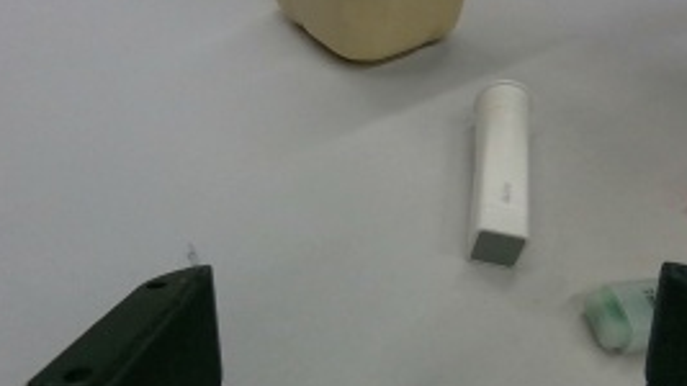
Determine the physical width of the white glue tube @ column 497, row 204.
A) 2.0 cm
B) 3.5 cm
A)
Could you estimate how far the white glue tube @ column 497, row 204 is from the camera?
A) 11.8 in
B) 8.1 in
B)
